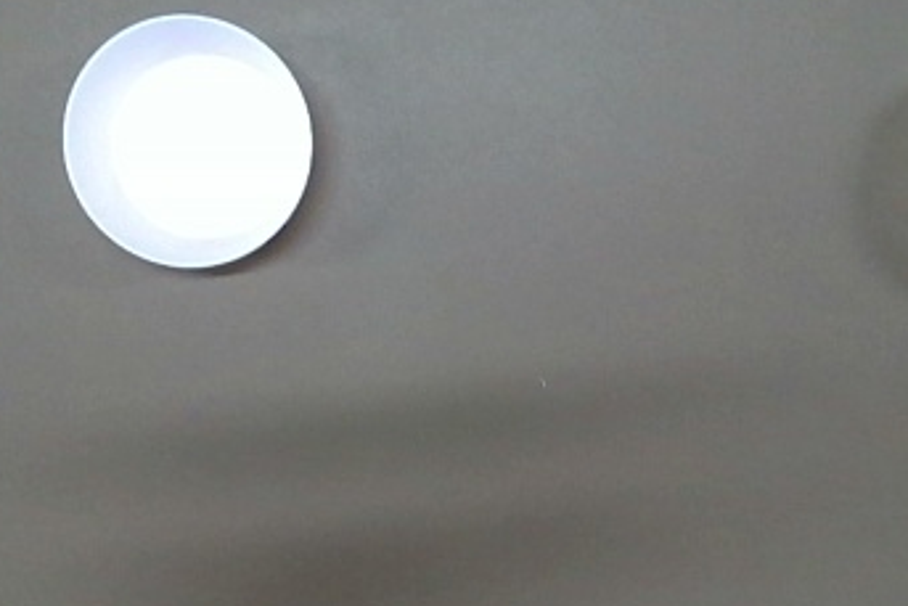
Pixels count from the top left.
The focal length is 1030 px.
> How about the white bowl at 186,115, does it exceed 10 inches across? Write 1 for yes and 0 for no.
0
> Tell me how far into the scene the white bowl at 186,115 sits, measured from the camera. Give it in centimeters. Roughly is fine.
~53 centimeters
